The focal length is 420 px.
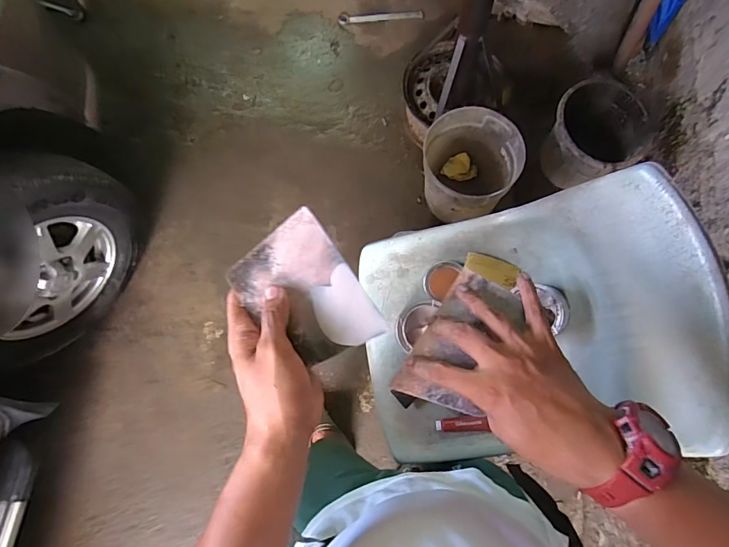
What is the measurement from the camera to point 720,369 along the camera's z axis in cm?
43.2

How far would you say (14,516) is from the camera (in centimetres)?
117.4

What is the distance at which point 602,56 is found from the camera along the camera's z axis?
4.984 ft

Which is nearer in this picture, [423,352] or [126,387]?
[423,352]

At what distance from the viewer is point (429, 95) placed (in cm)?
147.2

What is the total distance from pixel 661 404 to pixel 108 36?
2.099 m

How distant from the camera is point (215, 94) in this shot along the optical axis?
1.693 meters

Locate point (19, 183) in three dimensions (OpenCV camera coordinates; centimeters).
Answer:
(-81.3, -21.5, 109.6)

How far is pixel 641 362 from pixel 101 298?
151.8 cm

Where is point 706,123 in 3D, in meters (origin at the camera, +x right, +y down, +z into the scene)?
(1.048, -0.460, 1.185)

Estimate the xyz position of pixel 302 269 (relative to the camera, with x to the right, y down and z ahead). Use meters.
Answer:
(-0.056, -0.004, 0.408)

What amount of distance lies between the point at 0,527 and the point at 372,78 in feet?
5.821

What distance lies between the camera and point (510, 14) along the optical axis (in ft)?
5.226

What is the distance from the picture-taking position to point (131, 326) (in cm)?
150.7

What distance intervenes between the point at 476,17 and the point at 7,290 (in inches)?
56.48

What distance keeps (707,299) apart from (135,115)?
187.9cm

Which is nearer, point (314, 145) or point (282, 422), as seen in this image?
point (282, 422)

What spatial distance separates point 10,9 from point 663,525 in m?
1.642

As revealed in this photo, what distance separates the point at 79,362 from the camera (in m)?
1.443

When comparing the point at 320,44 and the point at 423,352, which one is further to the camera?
the point at 320,44

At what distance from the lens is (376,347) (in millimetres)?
865

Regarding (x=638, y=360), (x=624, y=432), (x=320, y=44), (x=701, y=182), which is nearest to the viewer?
(x=624, y=432)

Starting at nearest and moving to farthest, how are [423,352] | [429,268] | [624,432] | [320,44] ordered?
[624,432] < [423,352] < [429,268] < [320,44]
